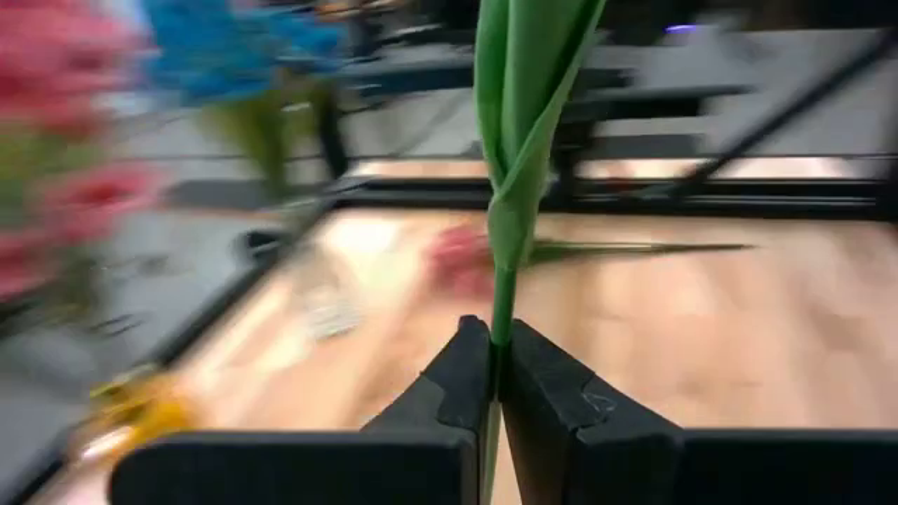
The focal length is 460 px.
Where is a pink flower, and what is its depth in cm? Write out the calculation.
Location: (459, 258)
Edge pixels: (454, 227), (465, 295)
Size in the image = √((465 − 454)² + (295 − 227)²) = 69 px
Actual size ≈ 7.9 cm
Distance from the camera = focal length × actual size ÷ size in the image = 460 × 7.9 ÷ 69 = 52.7 cm
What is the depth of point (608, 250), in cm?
53.9
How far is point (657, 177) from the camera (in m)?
0.633
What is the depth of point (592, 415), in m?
0.061
